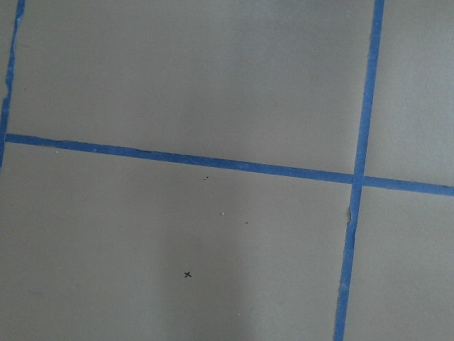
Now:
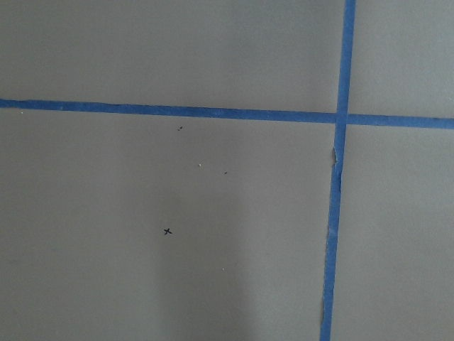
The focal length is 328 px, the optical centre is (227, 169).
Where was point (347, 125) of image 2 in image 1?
[363, 186]
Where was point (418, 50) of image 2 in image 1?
[431, 122]
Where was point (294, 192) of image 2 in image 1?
[309, 246]
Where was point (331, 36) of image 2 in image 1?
[352, 104]
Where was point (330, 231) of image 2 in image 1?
[342, 285]
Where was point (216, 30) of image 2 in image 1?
[246, 90]
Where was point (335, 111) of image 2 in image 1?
[352, 172]
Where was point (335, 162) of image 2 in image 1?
[350, 220]
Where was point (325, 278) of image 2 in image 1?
[335, 329]
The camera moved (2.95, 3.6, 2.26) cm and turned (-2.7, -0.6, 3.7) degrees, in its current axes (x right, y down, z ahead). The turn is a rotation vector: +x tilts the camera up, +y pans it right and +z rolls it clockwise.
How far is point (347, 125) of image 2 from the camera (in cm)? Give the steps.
Same point in image 1: (363, 186)
Lens distortion: small
Without the rotation = (363, 186) rotated by (2.7, 0.6, -3.7) degrees = (367, 162)
Shift in y = 162 - 125 = 37 px
Pixels from centre = 162 - 169 = -7 px
Depth = (focal length × move down - pixels from centre × move ahead) / shift = (328 × 3.6 - (-7) × 2.26) / 37 = (1180.8 - (-15.82)) / 37 = 1196.62 / 37 = 32.3 cm
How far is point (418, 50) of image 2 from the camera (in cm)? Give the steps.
Same point in image 1: (431, 122)
Lens distortion: small
Without the rotation = (431, 122) rotated by (2.7, 0.6, -3.7) degrees = (434, 92)
Shift in y = 92 - 50 = 42 px
Pixels from centre = 92 - 169 = -77 px
Depth = (focal length × move down - pixels from centre × move ahead) / shift = (328 × 3.6 - (-77) × 2.26) / 42 = (1180.8 - (-174.02)) / 42 = 1354.82 / 42 = 32.3 cm
